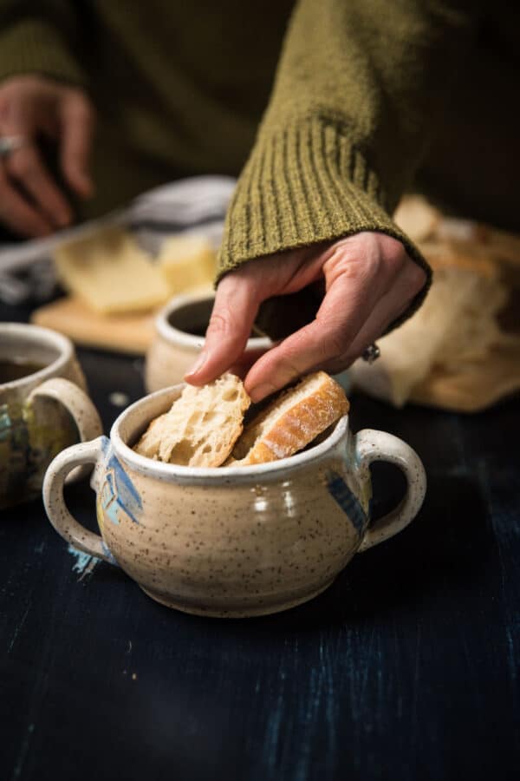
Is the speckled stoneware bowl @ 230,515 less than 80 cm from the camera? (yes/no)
yes

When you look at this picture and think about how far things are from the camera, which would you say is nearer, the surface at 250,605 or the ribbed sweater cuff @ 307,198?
the surface at 250,605

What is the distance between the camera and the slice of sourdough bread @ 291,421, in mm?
557 mm

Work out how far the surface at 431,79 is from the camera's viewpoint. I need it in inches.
29.8 in

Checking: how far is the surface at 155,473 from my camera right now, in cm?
53.9 cm

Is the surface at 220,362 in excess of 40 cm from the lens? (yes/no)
yes

